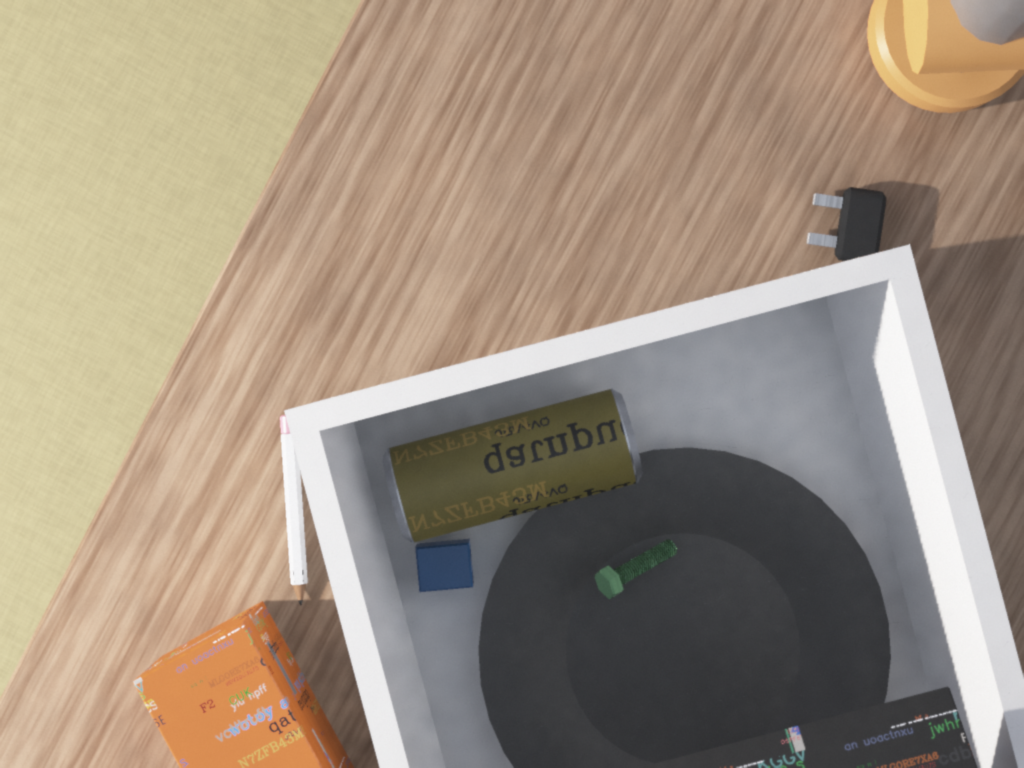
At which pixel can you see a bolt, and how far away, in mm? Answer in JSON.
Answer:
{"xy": [633, 568], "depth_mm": 1235}

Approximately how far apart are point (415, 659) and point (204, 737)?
0.457ft

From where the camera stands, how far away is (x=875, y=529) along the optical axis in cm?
126.0

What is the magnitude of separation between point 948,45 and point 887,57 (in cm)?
10.1

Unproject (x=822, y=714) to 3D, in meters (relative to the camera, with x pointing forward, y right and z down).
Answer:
(1.251, 0.173, 0.184)

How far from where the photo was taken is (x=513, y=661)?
124.8cm

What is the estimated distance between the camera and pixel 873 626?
4.086 ft

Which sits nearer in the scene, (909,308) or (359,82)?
(909,308)

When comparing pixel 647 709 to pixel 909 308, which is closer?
pixel 909 308

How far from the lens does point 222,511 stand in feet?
4.143

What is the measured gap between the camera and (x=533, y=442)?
1194 mm

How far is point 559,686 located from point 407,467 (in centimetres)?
16.1

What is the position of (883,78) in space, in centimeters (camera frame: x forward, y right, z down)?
(125.2, 20.7, -17.0)

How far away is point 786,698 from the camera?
1.258 m

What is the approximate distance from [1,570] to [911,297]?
136.9cm

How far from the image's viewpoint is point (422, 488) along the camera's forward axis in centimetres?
119.2

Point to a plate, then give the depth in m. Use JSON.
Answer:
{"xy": [683, 627], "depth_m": 1.257}

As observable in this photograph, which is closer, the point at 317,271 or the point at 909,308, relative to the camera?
the point at 909,308

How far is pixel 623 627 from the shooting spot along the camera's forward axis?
1257 millimetres
